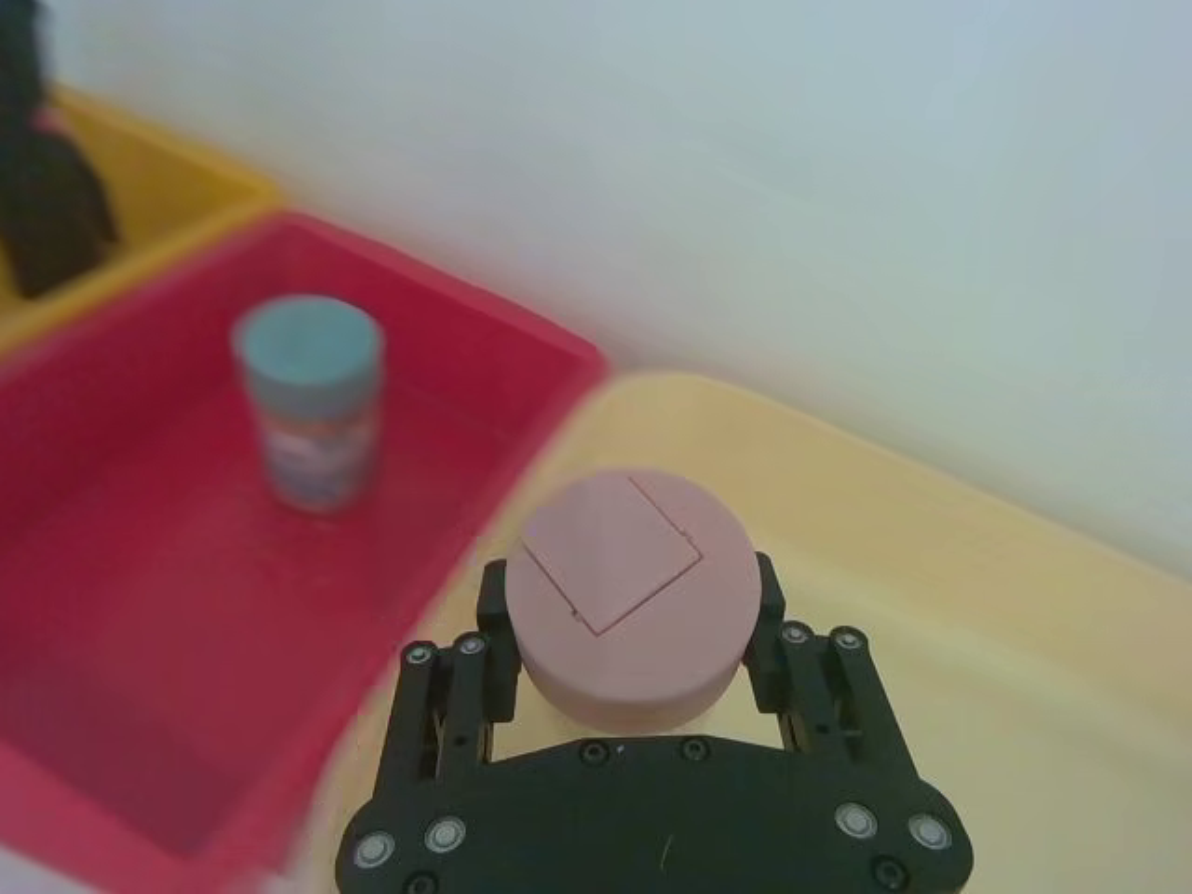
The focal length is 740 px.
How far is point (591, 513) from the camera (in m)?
0.158
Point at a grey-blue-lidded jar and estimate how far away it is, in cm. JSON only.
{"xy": [308, 349], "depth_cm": 26.0}
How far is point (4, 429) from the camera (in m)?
0.249
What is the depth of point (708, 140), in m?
0.292
